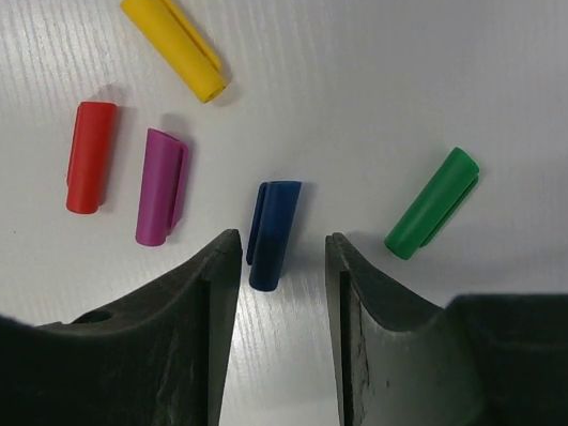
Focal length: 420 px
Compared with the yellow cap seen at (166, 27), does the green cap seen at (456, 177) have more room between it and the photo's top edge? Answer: yes
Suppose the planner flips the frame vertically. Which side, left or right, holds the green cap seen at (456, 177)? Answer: right
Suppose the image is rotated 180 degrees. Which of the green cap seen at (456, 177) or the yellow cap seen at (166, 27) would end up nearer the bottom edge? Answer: the yellow cap
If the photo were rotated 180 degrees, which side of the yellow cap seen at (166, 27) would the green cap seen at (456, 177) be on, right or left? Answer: left
